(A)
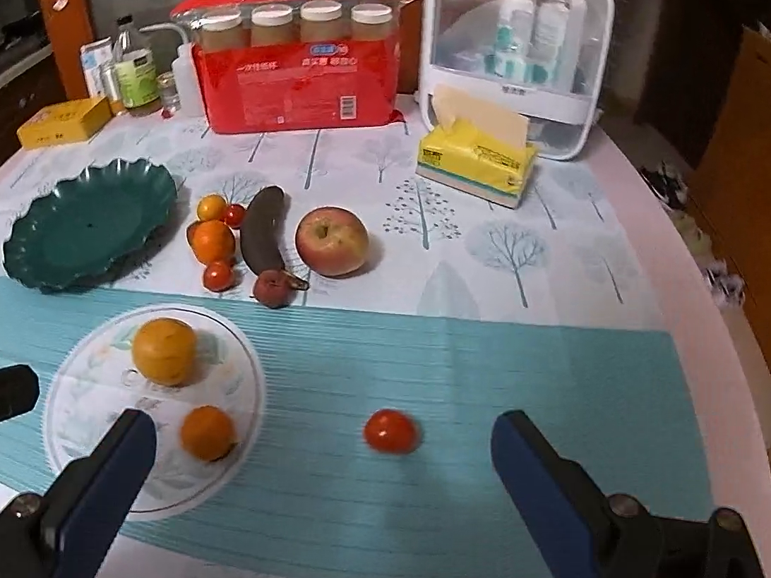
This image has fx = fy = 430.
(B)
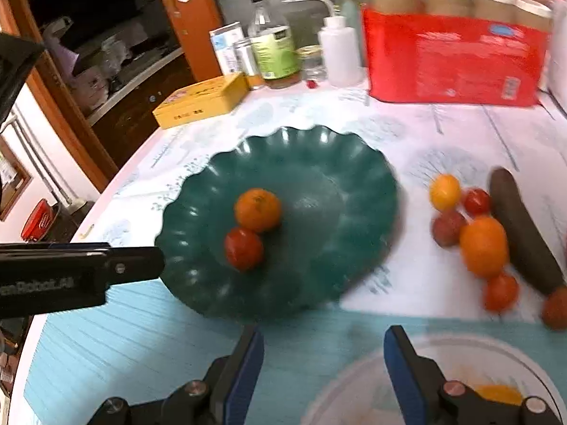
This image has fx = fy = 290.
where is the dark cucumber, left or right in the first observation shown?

left

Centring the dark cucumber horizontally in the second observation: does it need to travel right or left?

left

